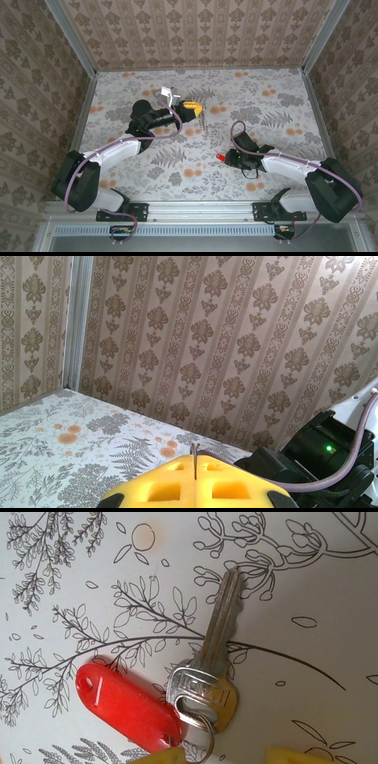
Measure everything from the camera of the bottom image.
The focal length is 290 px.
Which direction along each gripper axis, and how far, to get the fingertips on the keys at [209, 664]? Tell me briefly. 0.2 inches left, 1.1 inches up and 0.5 inches forward from the fingertips.
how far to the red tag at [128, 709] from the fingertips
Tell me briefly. That's about 1.6 inches.
